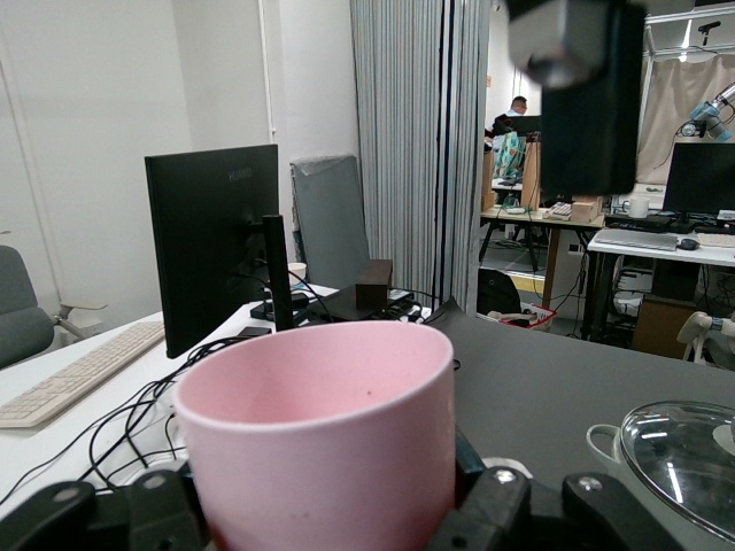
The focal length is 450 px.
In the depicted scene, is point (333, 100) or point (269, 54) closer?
point (269, 54)

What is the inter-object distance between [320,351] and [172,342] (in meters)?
0.641

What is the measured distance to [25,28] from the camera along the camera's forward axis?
183.4cm

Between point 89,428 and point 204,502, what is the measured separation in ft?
2.793

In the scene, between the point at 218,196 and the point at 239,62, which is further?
the point at 239,62

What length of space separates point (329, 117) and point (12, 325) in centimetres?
166.7

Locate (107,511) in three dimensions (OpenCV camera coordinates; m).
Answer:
(-0.064, 0.056, 0.106)

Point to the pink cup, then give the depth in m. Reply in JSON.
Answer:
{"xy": [320, 431], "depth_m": 0.088}

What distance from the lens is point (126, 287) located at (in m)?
2.329

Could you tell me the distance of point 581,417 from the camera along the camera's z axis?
781 mm

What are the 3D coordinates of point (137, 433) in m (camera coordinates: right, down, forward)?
(-0.407, 0.266, 0.768)

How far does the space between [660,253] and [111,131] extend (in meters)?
2.578

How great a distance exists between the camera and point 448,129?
3.571 feet

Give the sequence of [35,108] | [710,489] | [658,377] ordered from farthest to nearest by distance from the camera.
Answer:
[35,108], [658,377], [710,489]

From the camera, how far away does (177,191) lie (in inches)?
26.90

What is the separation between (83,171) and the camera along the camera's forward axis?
2.080 m

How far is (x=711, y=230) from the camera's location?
207.9cm

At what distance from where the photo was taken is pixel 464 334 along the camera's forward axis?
1112 millimetres
